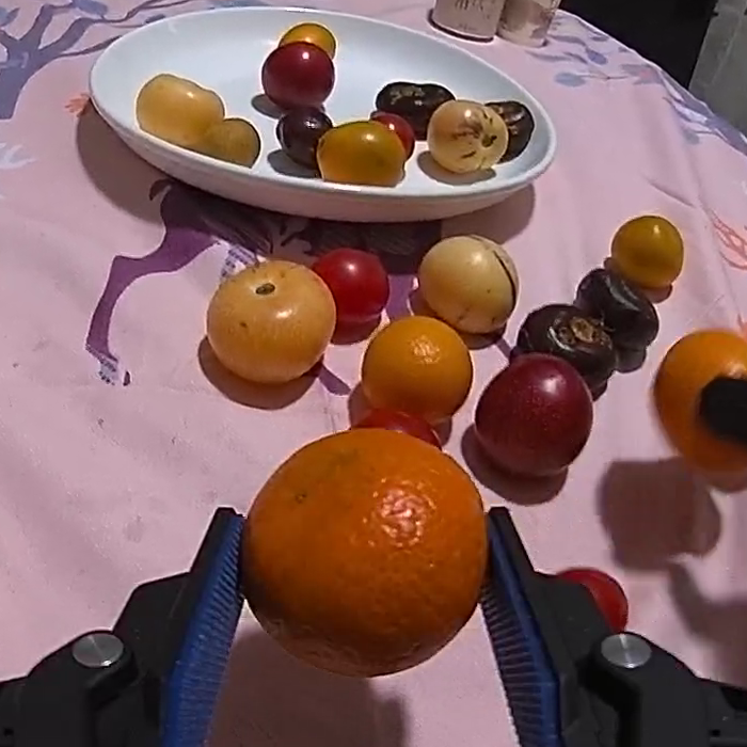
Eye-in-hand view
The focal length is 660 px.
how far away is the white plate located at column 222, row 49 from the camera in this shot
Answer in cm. From where the picture was taken, the white plate located at column 222, row 49 is about 38.8 centimeters away.
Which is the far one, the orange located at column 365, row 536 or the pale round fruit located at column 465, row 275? Comparing how far the orange located at column 365, row 536 and the pale round fruit located at column 465, row 275 are from the camera, the farther is the pale round fruit.
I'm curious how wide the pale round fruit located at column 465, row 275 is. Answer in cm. The real-world width of the pale round fruit located at column 465, row 275 is close to 3.8 centimeters.
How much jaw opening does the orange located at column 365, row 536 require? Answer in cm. The real width of the orange located at column 365, row 536 is roughly 4.1 centimeters.
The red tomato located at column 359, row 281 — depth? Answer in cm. The distance from the camera to the red tomato located at column 359, row 281 is 23.6 centimeters.
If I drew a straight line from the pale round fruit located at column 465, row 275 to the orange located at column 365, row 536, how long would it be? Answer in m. A string stretched from the pale round fruit located at column 465, row 275 to the orange located at column 365, row 536 would measure 0.163 meters.
